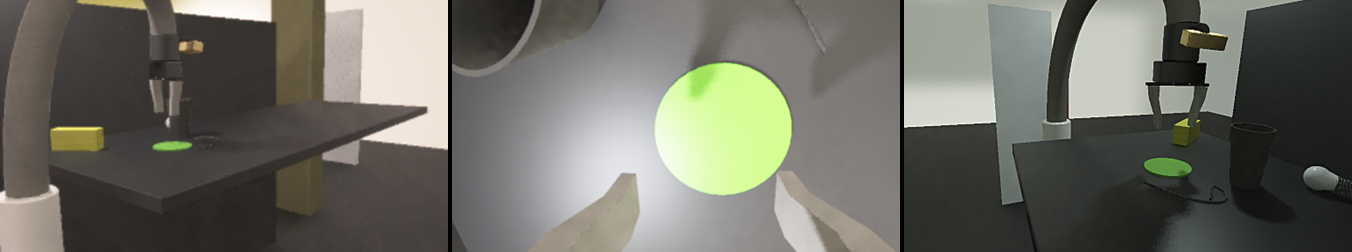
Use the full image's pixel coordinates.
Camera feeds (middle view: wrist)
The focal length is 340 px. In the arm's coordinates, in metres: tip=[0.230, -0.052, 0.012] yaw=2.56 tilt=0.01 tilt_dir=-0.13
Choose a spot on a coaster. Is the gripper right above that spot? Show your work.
Coaster: pixel (722, 129)
Where the gripper would land: (707, 142)
Gap right in the image ≈ 0.011 m
Gap up in the image ≈ 0.010 m
Image right, in the arm's axes = (cos(yaw), sin(yaw)) = (cos(2.56), sin(2.56)) = (-0.836, 0.549)
Image up, in the arm's axes = (-sin(yaw), cos(yaw)) = (-0.549, -0.836)
Move = gap right · image right + gap up · image up = 0.011 · (-0.836, 0.549) + 0.010 · (-0.549, -0.836) = (-0.015, -0.002) m
Goal = tip + move = (0.230, -0.052) + (-0.015, -0.002) = (0.215, -0.054) m
Length of the move = √((-0.015)² + (-0.002)²) = 0.015 m
Lined up (within 0.02 m)? 0.015 < 0.02, so yes
